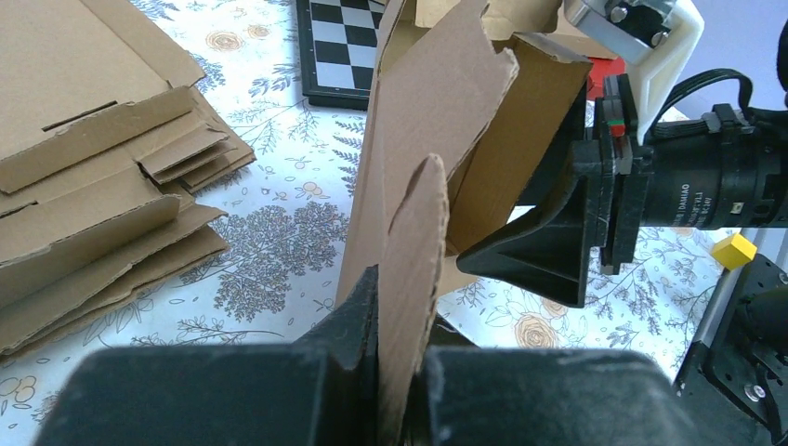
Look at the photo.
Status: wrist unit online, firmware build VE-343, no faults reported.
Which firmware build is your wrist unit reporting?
VE-343

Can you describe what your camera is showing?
My gripper is holding a piece of brown cardboard over a floral-patterned surface, with another robot arm on the right and a black-and-white checkered board at the top.

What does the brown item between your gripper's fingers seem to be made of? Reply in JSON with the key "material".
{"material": "cardboard"}

How far is the small yellow block at (x=734, y=249) from me, looking through this camera?
Approximately 0.414 metres.

How far should the jaws open to grab the small yellow block at (x=734, y=249)?
Approximately 0.036 metres.

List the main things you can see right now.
Cardboard boxes, chessboard, yellow block, patterned tablecloth, robot arm

